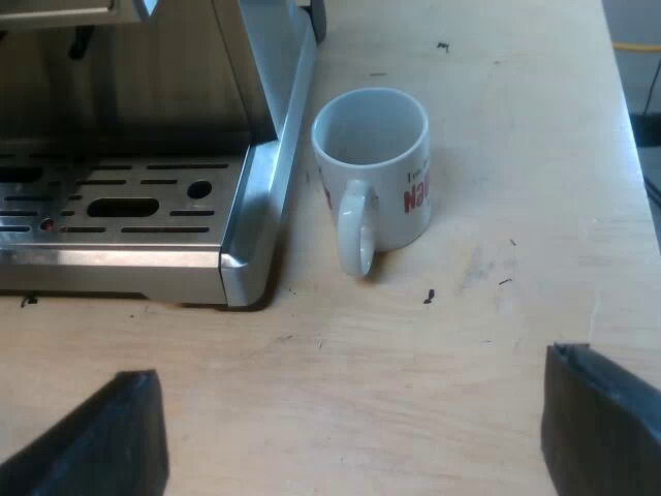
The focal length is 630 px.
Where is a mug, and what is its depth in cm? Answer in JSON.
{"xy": [373, 181], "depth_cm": 42.4}
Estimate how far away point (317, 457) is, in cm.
40.1
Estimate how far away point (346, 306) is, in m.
0.465
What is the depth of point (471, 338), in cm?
43.6
